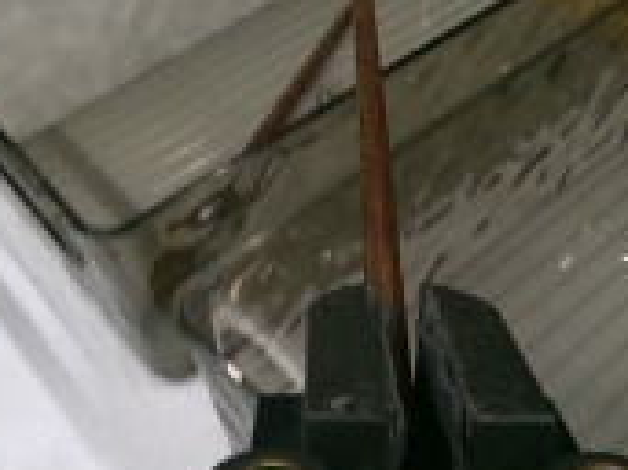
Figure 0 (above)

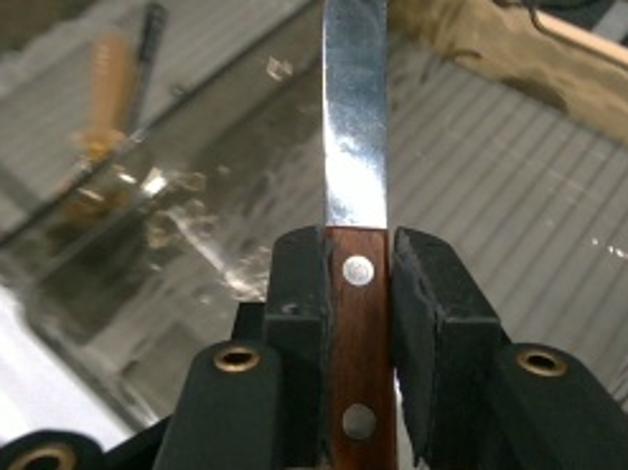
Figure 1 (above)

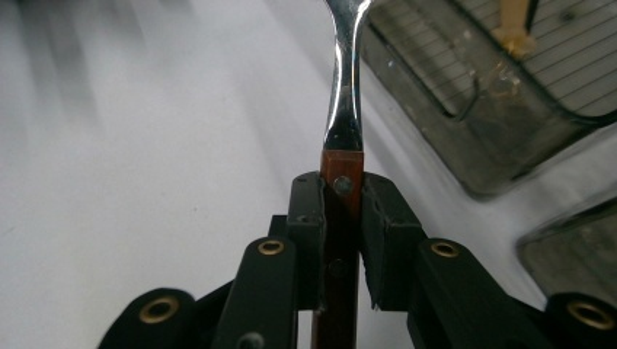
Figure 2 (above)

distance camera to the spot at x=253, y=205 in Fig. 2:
6.7 inches
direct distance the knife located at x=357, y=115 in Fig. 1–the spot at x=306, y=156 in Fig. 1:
5.5 inches
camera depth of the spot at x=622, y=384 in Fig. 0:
9.6 inches
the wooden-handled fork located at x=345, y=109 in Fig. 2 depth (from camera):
3.3 inches
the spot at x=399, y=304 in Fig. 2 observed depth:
2.8 inches
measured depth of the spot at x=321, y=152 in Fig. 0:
9.1 inches
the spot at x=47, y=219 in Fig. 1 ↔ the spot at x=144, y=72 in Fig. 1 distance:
6.4 inches
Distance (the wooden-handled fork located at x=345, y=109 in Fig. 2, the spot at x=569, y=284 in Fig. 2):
4.6 inches
